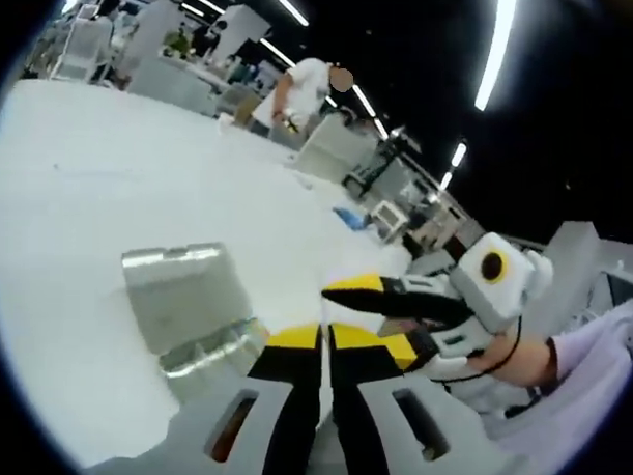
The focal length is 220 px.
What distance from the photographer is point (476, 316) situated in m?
0.14

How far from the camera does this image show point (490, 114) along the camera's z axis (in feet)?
7.48

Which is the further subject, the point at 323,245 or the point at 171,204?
the point at 323,245

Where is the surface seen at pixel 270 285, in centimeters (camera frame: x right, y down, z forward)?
(-9.1, 9.7, 42.9)

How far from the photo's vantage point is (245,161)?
82.1 cm

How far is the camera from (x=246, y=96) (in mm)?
2506

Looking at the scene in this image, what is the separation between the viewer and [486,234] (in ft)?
0.51

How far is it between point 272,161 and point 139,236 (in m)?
0.89

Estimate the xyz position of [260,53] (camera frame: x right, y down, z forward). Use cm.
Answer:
(-101.9, -323.4, 279.2)

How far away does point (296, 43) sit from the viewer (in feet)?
12.01

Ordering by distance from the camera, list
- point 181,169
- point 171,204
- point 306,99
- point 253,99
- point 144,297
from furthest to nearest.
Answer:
point 253,99
point 306,99
point 181,169
point 171,204
point 144,297

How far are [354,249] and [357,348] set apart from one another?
2.743 ft

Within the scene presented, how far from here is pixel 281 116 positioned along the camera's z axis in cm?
129.5

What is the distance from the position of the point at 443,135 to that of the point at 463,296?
501.5 cm

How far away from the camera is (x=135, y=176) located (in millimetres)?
342

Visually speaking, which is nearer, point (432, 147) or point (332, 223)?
point (332, 223)

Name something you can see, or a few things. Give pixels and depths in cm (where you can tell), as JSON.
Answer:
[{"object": "white table", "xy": [84, 174]}, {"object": "dual guide fixture", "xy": [182, 299], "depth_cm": 22.5}]

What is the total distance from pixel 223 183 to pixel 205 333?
0.48 m
